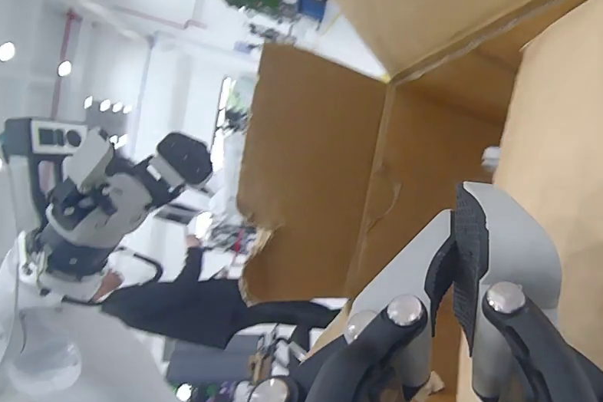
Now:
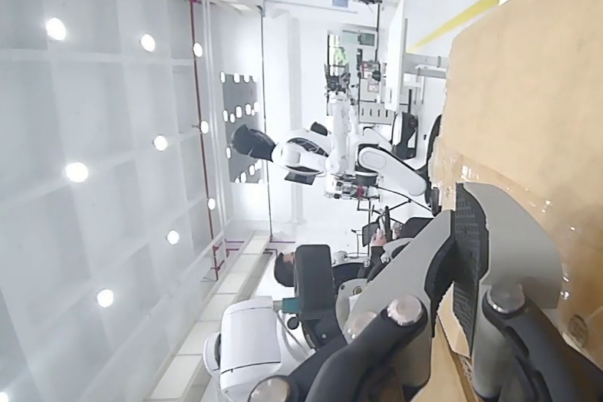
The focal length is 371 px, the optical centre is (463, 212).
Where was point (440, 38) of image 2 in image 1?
hidden
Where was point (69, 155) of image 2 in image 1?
out of view
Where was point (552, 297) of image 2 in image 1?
on the gripper
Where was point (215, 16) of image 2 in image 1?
[95, 37]
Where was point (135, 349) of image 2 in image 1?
out of view
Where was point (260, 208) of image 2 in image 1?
hidden
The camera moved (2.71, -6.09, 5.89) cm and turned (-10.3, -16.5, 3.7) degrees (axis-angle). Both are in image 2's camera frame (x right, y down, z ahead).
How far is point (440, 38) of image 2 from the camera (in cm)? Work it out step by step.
Same point in image 1: hidden, so can't triangulate
Depth ≈ 349.3 cm
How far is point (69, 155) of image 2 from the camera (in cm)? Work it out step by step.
Same point in image 1: out of view, so can't triangulate
Depth ≈ 417.2 cm
